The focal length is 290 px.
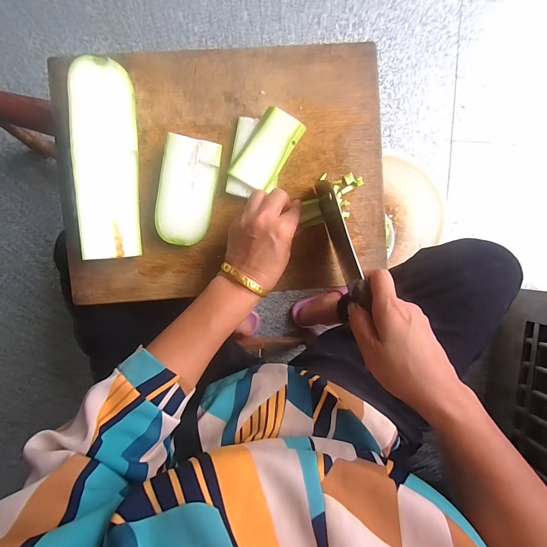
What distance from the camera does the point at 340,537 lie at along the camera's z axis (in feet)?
0.543

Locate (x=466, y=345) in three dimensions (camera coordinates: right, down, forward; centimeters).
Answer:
(25.9, 9.6, 39.4)

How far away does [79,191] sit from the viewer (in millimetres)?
307

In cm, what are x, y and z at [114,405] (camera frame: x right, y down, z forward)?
(-13.4, 11.0, 24.6)

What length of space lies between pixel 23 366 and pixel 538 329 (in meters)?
1.242

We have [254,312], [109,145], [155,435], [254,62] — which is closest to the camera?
[155,435]

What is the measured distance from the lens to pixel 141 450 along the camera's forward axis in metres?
0.256

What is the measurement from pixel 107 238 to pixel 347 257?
10.99 inches

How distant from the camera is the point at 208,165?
1.110 feet

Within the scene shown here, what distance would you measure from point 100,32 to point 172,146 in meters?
0.704

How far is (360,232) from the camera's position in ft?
1.206

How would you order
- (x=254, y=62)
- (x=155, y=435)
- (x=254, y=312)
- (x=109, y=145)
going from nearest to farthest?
(x=155, y=435)
(x=109, y=145)
(x=254, y=62)
(x=254, y=312)

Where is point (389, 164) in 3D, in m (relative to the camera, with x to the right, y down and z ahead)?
(0.304, -0.287, 0.769)

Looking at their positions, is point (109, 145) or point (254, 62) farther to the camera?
point (254, 62)

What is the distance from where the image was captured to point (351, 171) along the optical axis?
0.365 metres

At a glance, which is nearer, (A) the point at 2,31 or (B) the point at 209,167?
(B) the point at 209,167

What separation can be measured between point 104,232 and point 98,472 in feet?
0.733

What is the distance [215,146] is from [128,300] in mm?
214

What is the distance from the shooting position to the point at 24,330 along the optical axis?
756mm

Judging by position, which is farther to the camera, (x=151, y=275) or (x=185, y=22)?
(x=185, y=22)

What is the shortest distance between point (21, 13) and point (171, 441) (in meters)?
1.093

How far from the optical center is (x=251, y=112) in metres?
0.360

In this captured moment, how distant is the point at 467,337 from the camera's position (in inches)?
15.49
